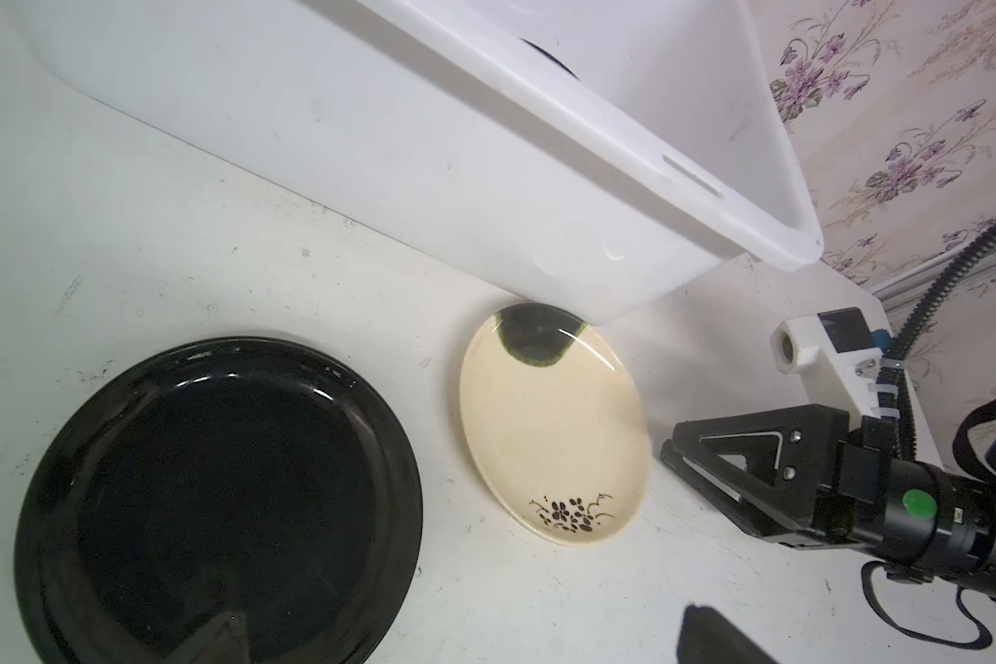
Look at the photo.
Operator: Taking x to grow rightward, would the offset dx = x_centre - x_object for the black plate @ x=225, y=487 be positive or negative?
Robot: Positive.
Operator: Would tapping the black plate @ x=225, y=487 from the right move it closer to the middle of the image?
Robot: No.
